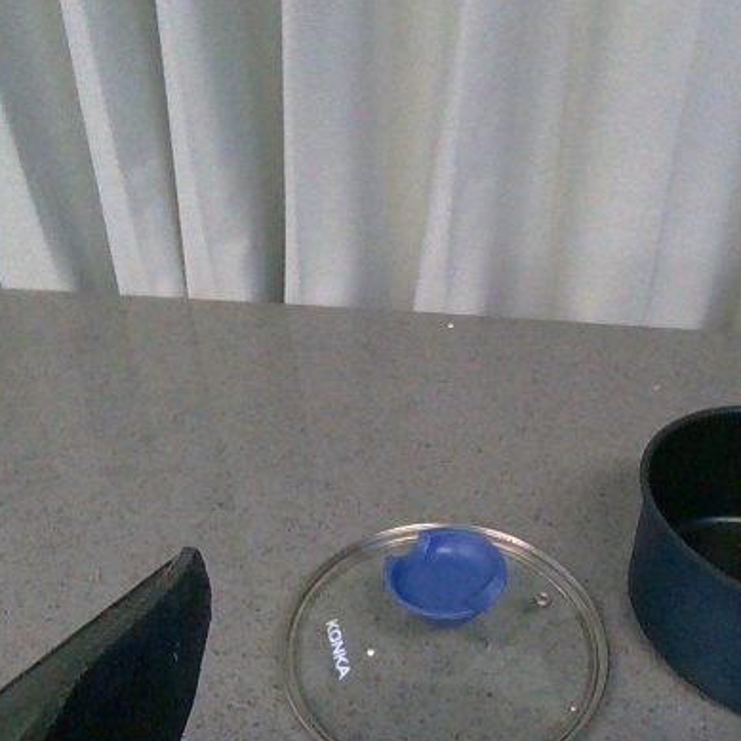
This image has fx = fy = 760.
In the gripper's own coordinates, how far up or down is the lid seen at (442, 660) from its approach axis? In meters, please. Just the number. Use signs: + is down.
0.23
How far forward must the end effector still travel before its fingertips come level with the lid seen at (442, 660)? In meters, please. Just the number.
0.20
